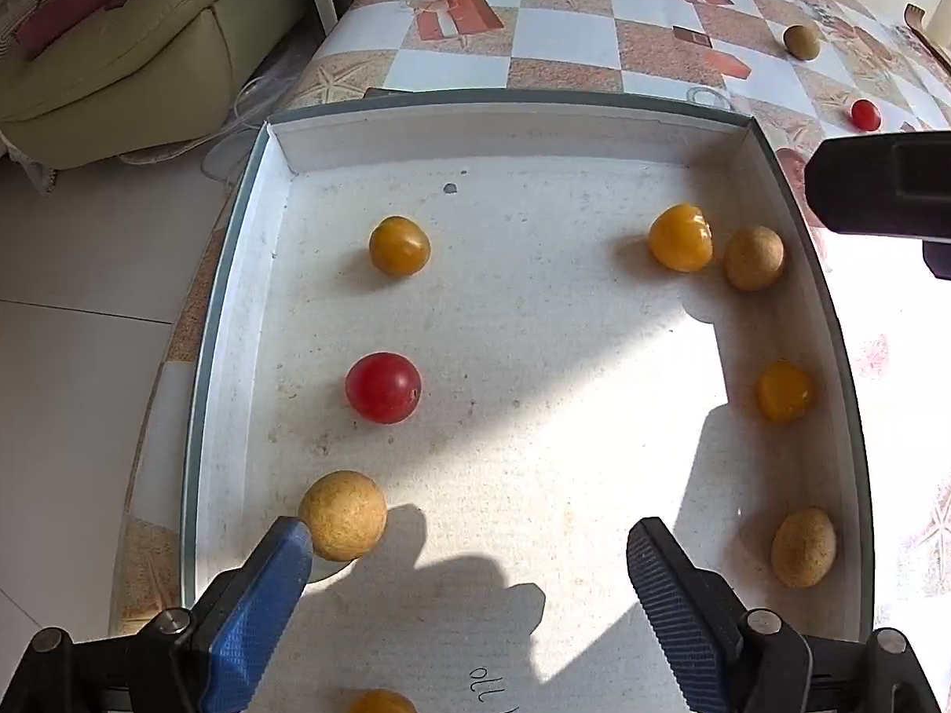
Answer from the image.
Q: Which of the brown round fruit @ (343, 506) and the white tray is at the front, depth-wise?
A: The brown round fruit
Q: To grasp the red tomato @ (382, 385), what opening width is needed? Round it.
A: 2 cm
Q: How far does the yellow fruit @ (679, 240) sit from the brown round fruit @ (343, 506)? Round it.
A: 14 cm
